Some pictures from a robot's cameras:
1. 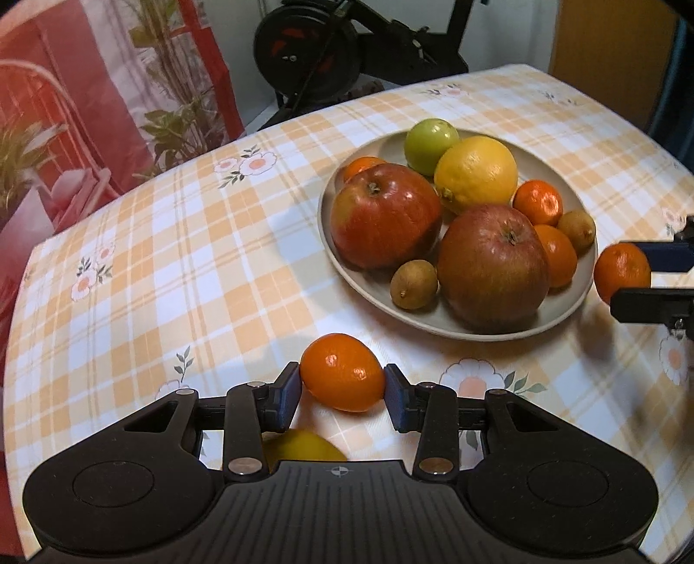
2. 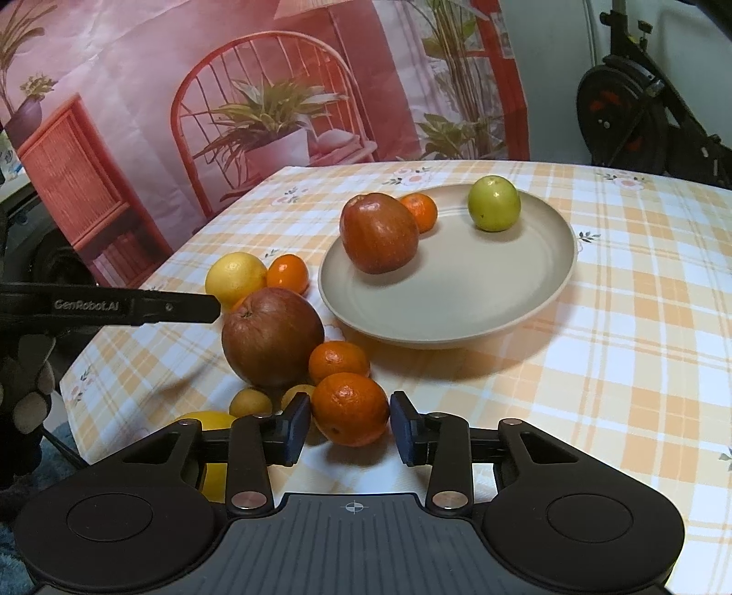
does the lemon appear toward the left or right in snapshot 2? left
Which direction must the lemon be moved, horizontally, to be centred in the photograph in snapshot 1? left
